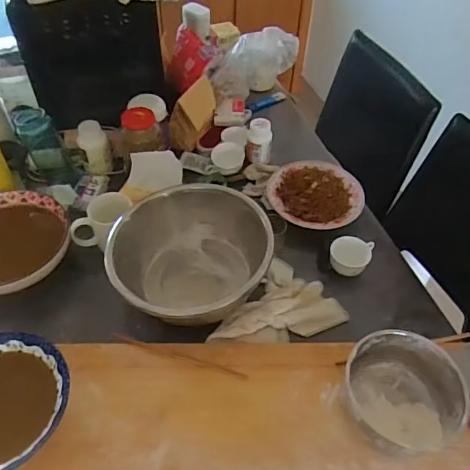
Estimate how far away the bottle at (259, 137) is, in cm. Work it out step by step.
Opposite edges: (261, 117), (257, 163)
Actual size ≈ 9.6 cm
Size in pixels = sqrt((261 - 257)^2 + (163 - 117)^2) = 46 px
Focal length ≈ 460 px
Depth = focal length * actual size / size in pixels = 460 * 9.6 / 46 = 96.0 cm
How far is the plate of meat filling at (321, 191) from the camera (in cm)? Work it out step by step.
Opposite edges: (266, 195), (364, 195)
Actual size ≈ 19.6 cm
Size in pixels = 364 - 266 = 98 px
Depth = focal length * actual size / size in pixels = 460 * 19.6 / 98 = 92.0 cm
